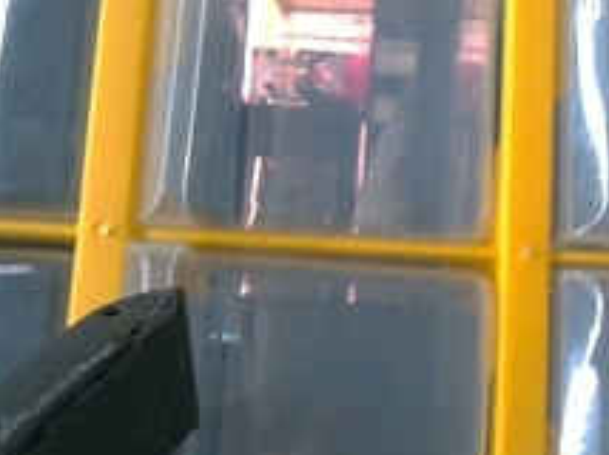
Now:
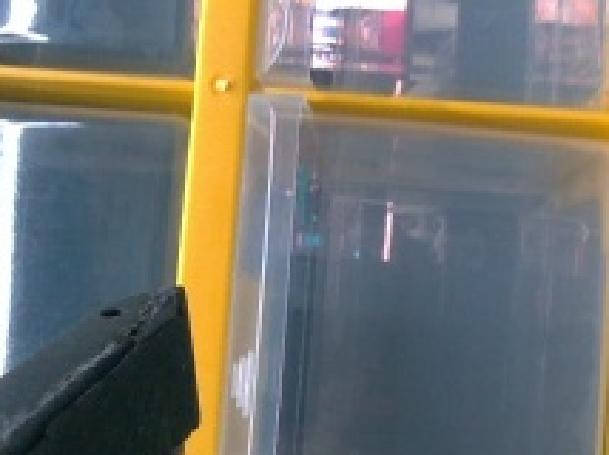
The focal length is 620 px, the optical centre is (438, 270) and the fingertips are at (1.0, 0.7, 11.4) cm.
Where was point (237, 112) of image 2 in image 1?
[119, 254]
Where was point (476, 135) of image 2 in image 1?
[352, 272]
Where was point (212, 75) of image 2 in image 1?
[94, 221]
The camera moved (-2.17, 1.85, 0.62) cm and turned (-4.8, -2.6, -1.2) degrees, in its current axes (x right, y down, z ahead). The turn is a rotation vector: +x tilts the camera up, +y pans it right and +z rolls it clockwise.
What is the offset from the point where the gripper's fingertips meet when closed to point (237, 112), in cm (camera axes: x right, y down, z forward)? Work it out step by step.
In image 1: (119, 254)
Lens distortion: small
With the camera's turn undone = (119, 254) rotated by (4.8, 2.6, 1.2) degrees = (153, 196)
Disparity in x = 153 - 237 = -84 px
Pixels from centre = 153 - 438 = -285 px
Depth = (focal length * move right - pixels from centre * move ahead) / disparity = (620 * (-2.17) - (-285) * 0.62) / (-84) = (-1345.4 - (-176.7)) / (-84) = -1168.7 / (-84) = 13.9 cm
Right of the camera = (x - centre x) * depth / focal length = (237 - 438) * 13.9 / 620 = -4.5 cm
Down from the camera = (y - centre y) * depth / focal length = (112 - 270) * 13.9 / 620 = -3.5 cm
Offset = (right, down, depth) - fingertips = (-4.5, -3.5, 13.9) - (1.0, 0.7, 11.4) = (-5.5, -4.2, 2.5) cm
Between the fingers? no
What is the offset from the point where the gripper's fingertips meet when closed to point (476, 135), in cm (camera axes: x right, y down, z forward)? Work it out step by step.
In image 1: (352, 272)
Lens distortion: small
With the camera's turn undone = (352, 272) rotated by (4.8, 2.6, 1.2) degrees = (381, 219)
Disparity in x = 381 - 476 = -95 px
Pixels from centre = 381 - 438 = -57 px
Depth = (focal length * move right - pixels from centre * move ahead) / disparity = (620 * (-2.17) - (-57) * 0.62) / (-95) = (-1345.4 - (-35.34)) / (-95) = -1310.06 / (-95) = 13.8 cm
Right of the camera = (x - centre x) * depth / focal length = (476 - 438) * 13.8 / 620 = 0.8 cm
Down from the camera = (y - centre y) * depth / focal length = (135 - 270) * 13.8 / 620 = -3.0 cm
Offset = (right, down, depth) - fingertips = (0.8, -3.0, 13.8) - (1.0, 0.7, 11.4) = (-0.2, -3.7, 2.4) cm
Between the fingers? no
